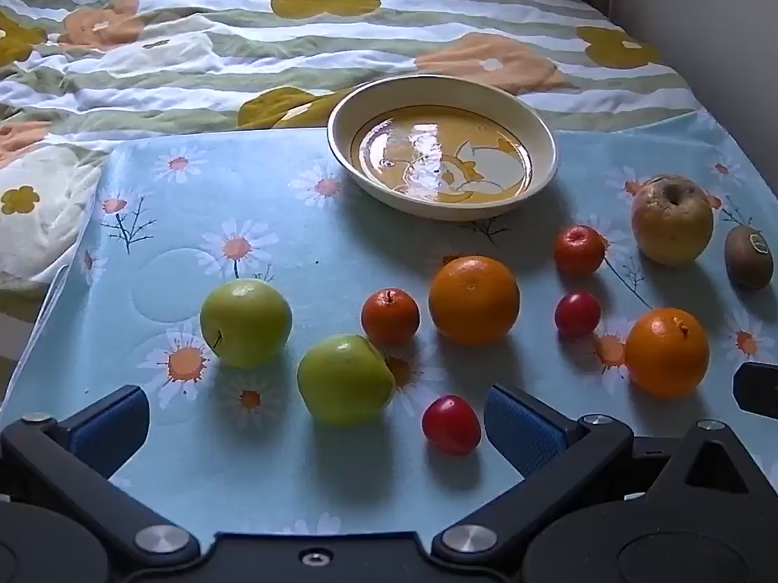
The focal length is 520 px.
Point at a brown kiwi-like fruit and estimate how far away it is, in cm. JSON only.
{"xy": [749, 261], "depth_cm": 32.2}
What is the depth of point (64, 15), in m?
1.22
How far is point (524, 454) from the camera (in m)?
0.12
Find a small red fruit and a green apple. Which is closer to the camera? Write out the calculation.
Small red fruit: pixel (450, 425), depth ≈ 27.2 cm
Green apple: pixel (244, 318), depth ≈ 30.2 cm
Depths: 27.2 < 30.2
Closer to the camera: small red fruit
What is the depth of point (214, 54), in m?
1.01
